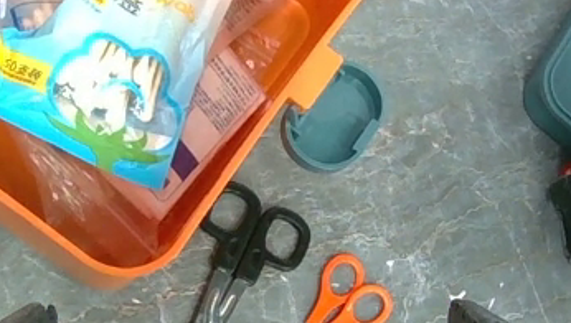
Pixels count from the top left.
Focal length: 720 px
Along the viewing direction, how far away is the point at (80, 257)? ~23.6 centimetres.
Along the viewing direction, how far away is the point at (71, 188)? ~31.5 centimetres.
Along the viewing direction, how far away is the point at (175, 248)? ~24.3 centimetres.
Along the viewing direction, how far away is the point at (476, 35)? ~46.2 centimetres.
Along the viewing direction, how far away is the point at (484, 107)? ~45.0 centimetres.
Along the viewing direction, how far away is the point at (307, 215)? ~39.6 centimetres.
